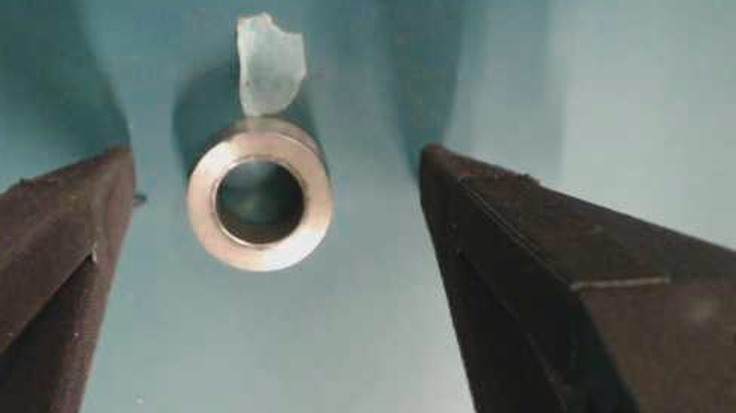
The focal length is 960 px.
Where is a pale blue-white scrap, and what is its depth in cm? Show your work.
Position in the image: (267, 65)
Edges: (269, 13), (274, 113)
Size in pixels = sqrt((274 - 269)^2 + (113 - 13)^2) = 100 px
Physical size ≈ 1.7 cm
Distance = focal length * physical size / size in pixels = 960 * 1.7 / 100 = 16.3 cm
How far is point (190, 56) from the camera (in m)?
0.17
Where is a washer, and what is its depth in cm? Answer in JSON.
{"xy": [261, 193], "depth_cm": 17.2}
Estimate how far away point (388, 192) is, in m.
0.17
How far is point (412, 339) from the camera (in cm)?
18.2
